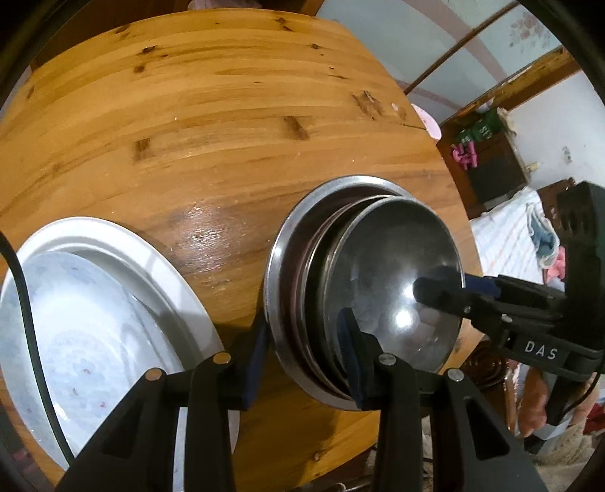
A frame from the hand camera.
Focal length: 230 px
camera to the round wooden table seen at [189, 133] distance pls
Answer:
Its depth is about 0.158 metres.
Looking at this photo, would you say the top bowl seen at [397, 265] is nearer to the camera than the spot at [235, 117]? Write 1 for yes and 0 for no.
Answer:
1
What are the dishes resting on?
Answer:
They are on a shiny wooden table with dark knots.
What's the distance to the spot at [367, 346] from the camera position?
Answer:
I'd say 0.085 metres.
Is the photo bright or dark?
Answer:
Fairly bright
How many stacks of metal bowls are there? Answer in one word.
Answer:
One
